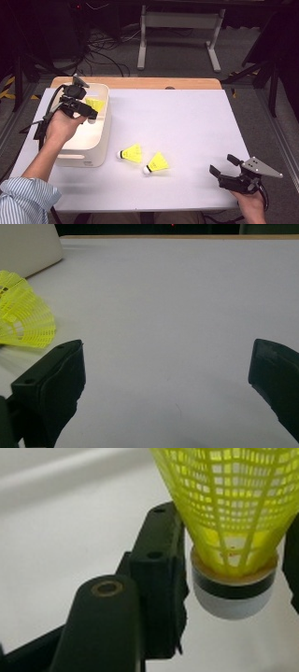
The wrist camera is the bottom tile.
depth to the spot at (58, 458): 23 cm.
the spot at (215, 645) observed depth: 22 cm.
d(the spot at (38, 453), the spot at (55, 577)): 8 cm.
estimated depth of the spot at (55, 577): 23 cm.
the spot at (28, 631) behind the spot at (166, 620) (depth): 15 cm.
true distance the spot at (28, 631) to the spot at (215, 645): 11 cm.
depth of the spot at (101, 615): 7 cm.
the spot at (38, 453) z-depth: 23 cm.
